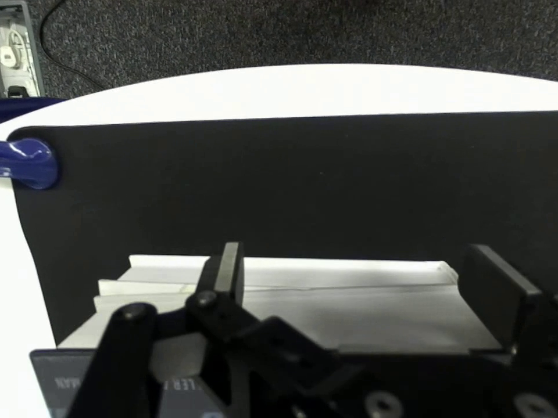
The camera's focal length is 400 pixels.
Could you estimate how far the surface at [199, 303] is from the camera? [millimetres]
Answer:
111
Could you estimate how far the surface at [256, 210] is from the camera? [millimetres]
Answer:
220
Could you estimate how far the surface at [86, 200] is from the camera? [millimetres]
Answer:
235
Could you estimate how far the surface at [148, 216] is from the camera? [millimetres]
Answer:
232
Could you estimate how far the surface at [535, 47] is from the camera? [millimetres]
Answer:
806
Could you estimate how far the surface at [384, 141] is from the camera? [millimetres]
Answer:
198
